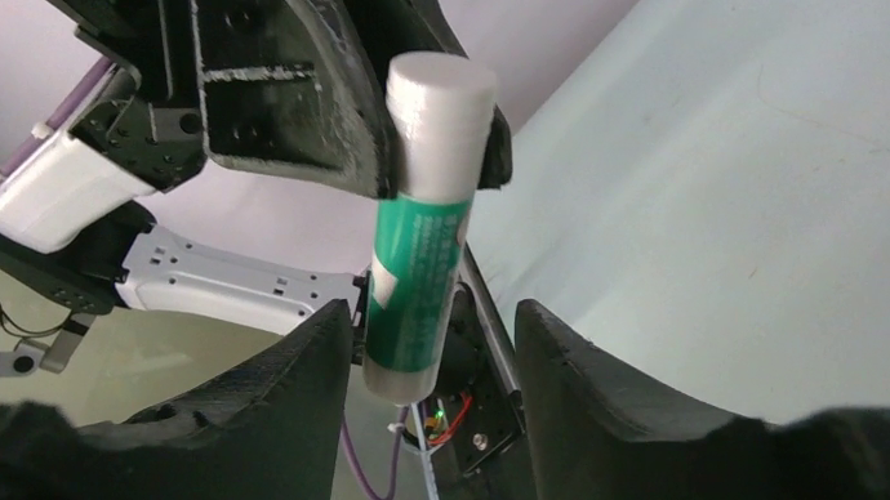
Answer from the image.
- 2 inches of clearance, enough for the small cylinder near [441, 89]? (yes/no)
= Yes.
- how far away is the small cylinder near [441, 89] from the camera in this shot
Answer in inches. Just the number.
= 3.6
